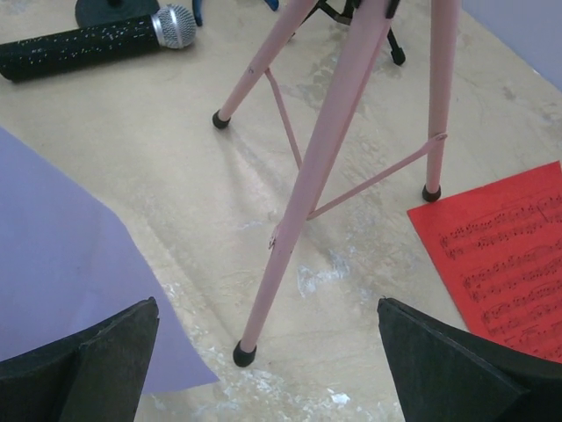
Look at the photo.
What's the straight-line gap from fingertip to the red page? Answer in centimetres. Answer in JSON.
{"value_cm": 38.6}

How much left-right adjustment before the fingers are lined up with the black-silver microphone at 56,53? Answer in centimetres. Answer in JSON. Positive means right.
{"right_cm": -24.7}

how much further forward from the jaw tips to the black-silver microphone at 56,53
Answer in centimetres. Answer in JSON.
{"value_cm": 37.4}

